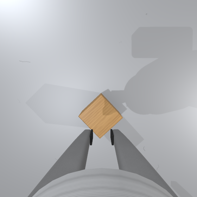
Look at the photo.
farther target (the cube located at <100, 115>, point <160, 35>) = Point <160, 35>
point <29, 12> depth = 26.7 cm
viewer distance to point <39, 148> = 29.3 cm
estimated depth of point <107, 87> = 27.9 cm
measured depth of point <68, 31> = 26.9 cm
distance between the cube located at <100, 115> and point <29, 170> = 19.7 cm
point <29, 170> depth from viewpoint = 29.8 cm
